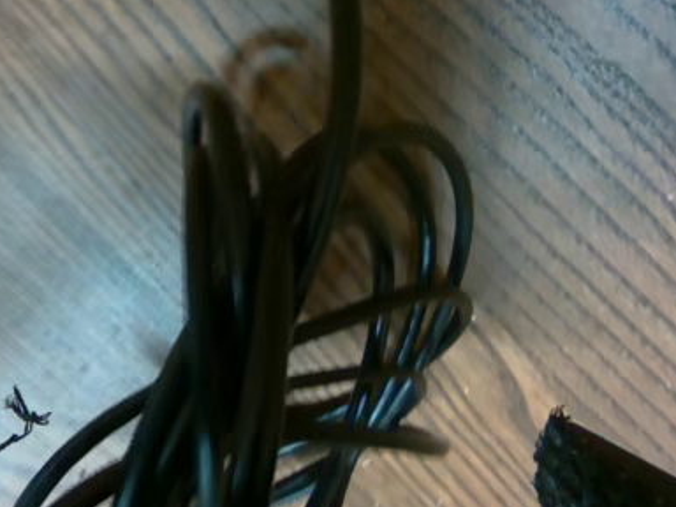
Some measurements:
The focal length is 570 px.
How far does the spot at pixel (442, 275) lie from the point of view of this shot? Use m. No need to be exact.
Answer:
0.17 meters
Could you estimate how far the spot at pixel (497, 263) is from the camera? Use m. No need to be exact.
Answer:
0.17 meters
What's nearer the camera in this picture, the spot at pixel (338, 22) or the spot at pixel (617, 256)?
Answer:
the spot at pixel (338, 22)
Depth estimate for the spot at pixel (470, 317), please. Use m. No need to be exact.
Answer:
0.17 meters
